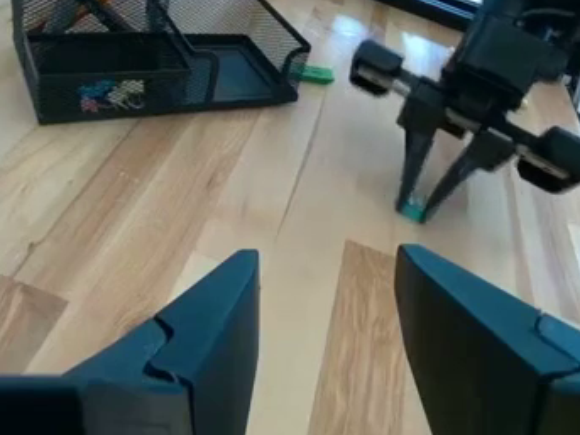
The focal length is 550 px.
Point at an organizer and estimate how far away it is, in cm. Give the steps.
Location: (151, 49)
Edges: (15, 27), (273, 9)
Span in the image = sqrt((273 - 15)^2 + (27 - 9)^2) = 259 px
True span ≈ 21.4 cm
Depth = focal length * true span / span in the image = 550 * 21.4 / 259 = 45.4 cm
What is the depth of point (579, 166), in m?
0.369
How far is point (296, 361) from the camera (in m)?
0.286
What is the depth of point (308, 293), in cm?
32.0
